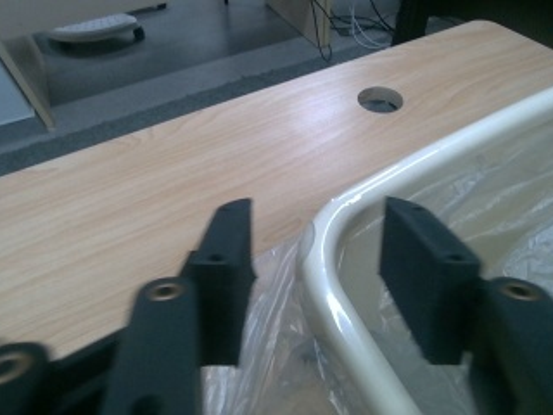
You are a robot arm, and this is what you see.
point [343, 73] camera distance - 445 millimetres
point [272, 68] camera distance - 1522 millimetres
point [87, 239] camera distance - 306 millimetres
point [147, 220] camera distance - 316 millimetres
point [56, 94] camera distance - 1478 millimetres
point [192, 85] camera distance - 1474 millimetres
